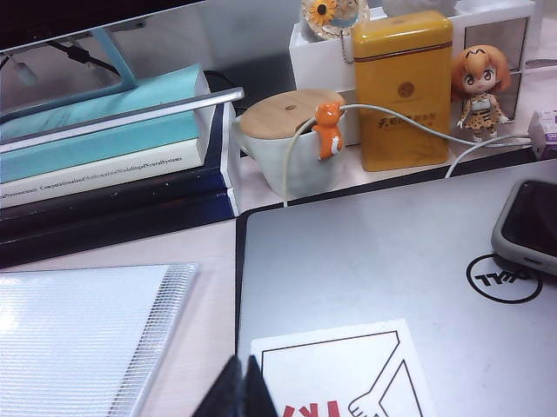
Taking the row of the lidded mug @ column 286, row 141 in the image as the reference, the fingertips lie below it.
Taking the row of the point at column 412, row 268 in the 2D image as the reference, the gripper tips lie below it.
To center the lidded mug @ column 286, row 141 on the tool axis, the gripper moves 6 mm right and 50 mm down.
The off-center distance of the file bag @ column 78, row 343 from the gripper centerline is 144 mm left.
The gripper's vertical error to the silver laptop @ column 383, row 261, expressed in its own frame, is 88 mm down.
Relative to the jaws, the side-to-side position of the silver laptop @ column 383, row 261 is 73 mm right.
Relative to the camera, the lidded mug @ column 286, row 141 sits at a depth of 347 mm.
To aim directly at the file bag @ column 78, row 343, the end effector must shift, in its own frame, down.
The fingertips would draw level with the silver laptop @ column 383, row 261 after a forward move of 148 mm.
